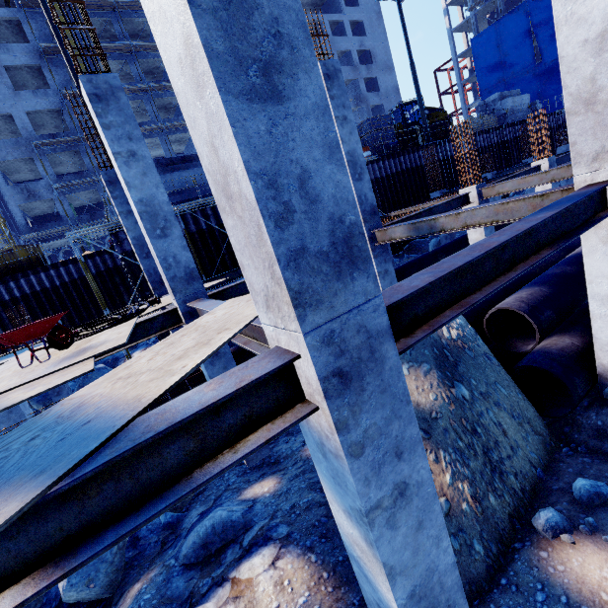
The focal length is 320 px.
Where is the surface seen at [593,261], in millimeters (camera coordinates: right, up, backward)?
(4203, 627, -4624)

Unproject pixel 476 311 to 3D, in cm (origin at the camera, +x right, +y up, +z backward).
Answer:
(376, -16, -694)

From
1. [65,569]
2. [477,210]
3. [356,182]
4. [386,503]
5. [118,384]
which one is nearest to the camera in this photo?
[65,569]

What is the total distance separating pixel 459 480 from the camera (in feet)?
13.0

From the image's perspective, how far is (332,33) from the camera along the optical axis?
163 feet

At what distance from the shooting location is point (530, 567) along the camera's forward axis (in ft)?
11.6

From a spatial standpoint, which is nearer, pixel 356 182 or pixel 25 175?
pixel 356 182

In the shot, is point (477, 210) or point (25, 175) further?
point (25, 175)

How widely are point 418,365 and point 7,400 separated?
4.88 m

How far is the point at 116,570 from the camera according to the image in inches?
237

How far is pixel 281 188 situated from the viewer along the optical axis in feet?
5.29

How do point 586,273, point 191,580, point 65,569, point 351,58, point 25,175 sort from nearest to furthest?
point 65,569, point 586,273, point 191,580, point 25,175, point 351,58

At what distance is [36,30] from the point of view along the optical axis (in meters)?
29.7

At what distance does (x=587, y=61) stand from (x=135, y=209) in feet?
22.7

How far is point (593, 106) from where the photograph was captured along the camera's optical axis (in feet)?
13.1

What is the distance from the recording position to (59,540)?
145cm

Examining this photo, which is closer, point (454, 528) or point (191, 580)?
point (454, 528)

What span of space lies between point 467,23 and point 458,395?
66.9 metres

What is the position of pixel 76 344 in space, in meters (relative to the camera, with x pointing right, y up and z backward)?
(-3.55, -0.64, -4.90)

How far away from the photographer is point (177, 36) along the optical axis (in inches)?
61.5

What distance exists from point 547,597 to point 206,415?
13.4ft

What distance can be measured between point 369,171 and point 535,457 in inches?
745

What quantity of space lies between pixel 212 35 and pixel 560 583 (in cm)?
542
